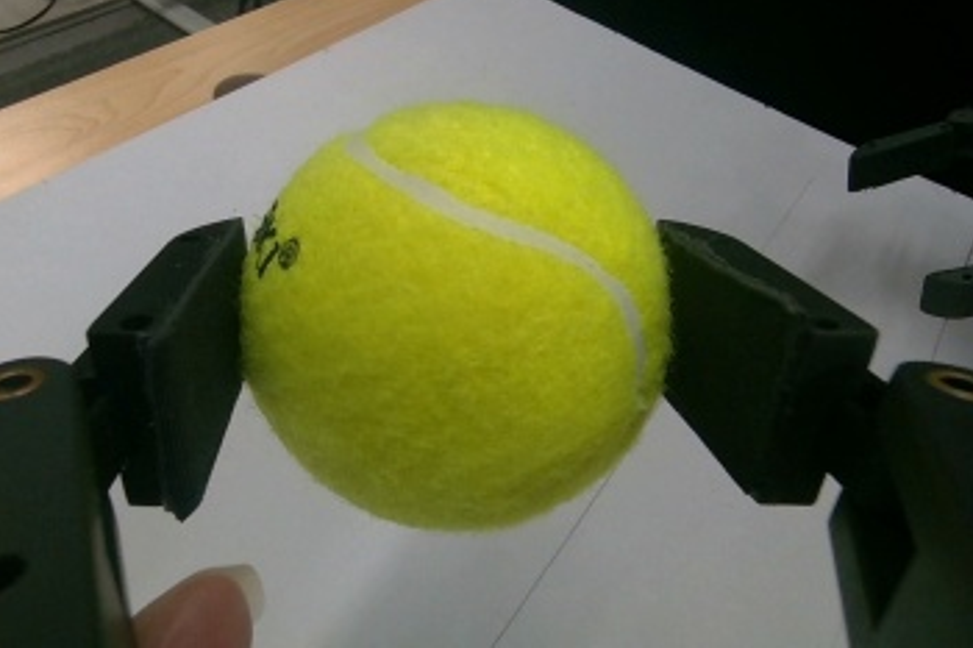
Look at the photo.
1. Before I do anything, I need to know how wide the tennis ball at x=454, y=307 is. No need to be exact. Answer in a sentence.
From the image, the width of the tennis ball at x=454, y=307 is estimated at 0.07 m.
